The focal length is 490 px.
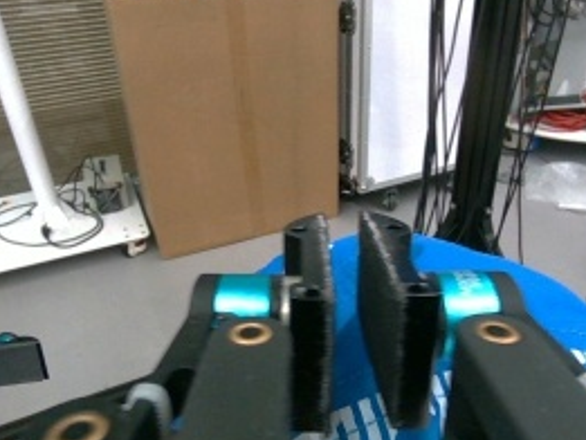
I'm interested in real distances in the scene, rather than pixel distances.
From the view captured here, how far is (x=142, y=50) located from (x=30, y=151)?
572 millimetres

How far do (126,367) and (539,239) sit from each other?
60.04 inches

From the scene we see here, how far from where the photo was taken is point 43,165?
68.32 inches

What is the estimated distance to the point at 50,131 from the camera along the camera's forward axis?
6.578ft

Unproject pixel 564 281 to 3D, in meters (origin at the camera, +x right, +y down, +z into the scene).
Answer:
(0.904, 0.206, 1.614)

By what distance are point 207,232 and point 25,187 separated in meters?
0.87

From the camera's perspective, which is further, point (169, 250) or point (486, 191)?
point (169, 250)

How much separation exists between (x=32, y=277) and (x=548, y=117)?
248.0 centimetres

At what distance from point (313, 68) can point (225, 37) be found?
32.6 cm

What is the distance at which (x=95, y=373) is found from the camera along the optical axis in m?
1.28

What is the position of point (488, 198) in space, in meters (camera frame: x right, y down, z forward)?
(0.519, -0.056, 1.300)

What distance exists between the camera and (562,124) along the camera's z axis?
248.6 centimetres

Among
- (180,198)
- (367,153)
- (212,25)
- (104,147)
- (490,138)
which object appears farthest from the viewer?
(104,147)

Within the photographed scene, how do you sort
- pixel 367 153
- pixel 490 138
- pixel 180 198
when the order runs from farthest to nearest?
pixel 367 153 → pixel 180 198 → pixel 490 138

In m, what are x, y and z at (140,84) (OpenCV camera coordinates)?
(-0.467, -0.415, 1.506)

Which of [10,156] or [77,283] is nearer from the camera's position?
[77,283]

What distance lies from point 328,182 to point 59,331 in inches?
42.44

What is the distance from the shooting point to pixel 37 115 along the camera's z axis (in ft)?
6.43

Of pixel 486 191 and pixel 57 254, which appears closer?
pixel 486 191

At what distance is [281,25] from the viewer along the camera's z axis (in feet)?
5.26

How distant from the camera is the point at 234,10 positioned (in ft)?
5.00

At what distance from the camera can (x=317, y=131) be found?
5.935 ft

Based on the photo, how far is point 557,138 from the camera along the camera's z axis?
242.5cm
